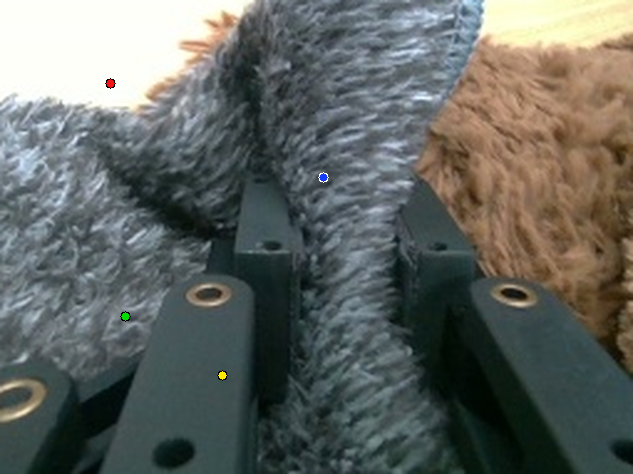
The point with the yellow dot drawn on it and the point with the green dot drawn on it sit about 2.5 inches from each other.
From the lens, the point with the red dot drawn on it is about 9.6 inches away.
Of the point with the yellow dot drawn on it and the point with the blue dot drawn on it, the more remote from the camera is the point with the blue dot drawn on it.
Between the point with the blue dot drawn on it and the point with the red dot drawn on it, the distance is 7.3 inches.
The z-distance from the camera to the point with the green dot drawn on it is 4.6 inches.
